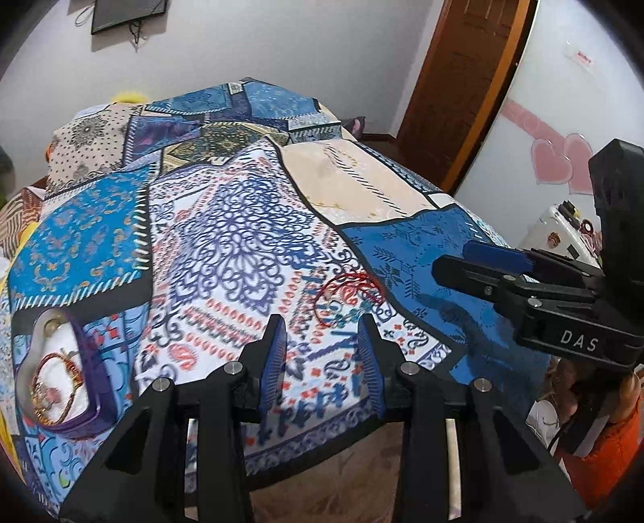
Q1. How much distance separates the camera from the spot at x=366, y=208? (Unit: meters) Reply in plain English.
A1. Roughly 0.252 meters from the viewpoint.

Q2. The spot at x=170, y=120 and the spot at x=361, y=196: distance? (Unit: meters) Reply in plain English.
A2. Roughly 0.522 meters.

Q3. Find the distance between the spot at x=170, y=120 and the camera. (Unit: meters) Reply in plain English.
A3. About 0.448 meters from the camera.

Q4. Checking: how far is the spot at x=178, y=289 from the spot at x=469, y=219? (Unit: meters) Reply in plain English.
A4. The distance is about 0.327 meters.

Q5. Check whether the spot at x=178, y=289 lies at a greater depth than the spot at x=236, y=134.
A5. No.

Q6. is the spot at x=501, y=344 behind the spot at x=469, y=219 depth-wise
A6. No.

